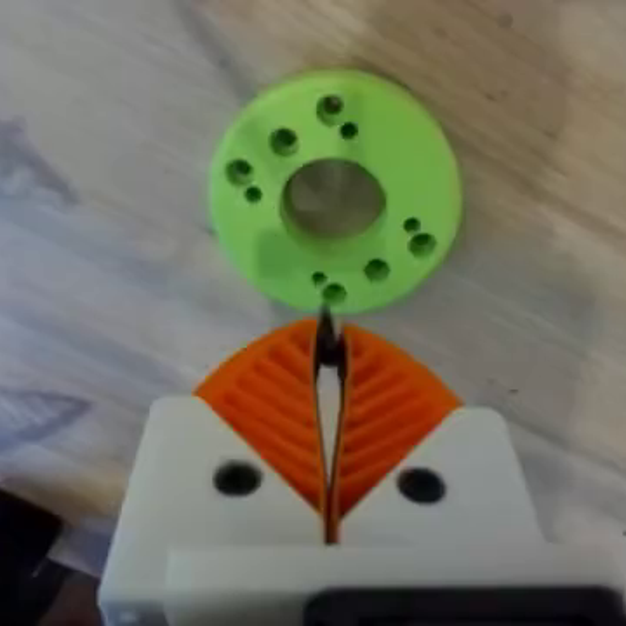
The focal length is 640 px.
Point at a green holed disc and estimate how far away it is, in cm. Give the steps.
Position in the image: (339, 119)
Edge pixels: (248, 106), (422, 279)
Span in the image = √((422 − 248)² + (279 − 106)²) = 245 px
Real span ≈ 8.7 cm
Depth = focal length × real span / span in the image = 640 × 8.7 / 245 = 22.7 cm
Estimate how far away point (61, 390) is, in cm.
30.5
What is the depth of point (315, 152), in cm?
21.4
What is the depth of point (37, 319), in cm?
28.4
